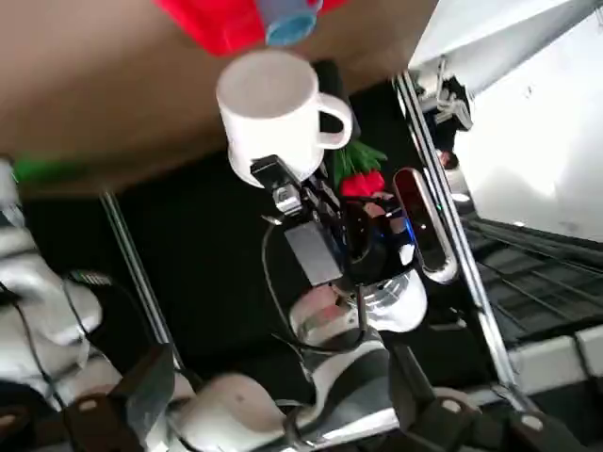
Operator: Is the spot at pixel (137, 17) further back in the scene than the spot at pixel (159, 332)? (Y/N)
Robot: N.
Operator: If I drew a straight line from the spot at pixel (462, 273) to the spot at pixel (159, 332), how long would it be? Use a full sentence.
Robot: The spot at pixel (462, 273) and the spot at pixel (159, 332) are 115.6cm apart.
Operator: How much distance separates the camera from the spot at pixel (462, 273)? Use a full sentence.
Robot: Measured from the camera, the spot at pixel (462, 273) is 124.0cm away.
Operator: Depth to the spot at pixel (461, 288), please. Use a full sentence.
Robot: The spot at pixel (461, 288) is at a depth of 126.3cm.
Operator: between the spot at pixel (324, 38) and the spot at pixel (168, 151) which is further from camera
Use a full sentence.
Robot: Depth comparison of the spot at pixel (324, 38) and the spot at pixel (168, 151): the farther is the spot at pixel (168, 151).
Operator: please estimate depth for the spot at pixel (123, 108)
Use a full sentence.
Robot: The spot at pixel (123, 108) is at a depth of 72.3cm.
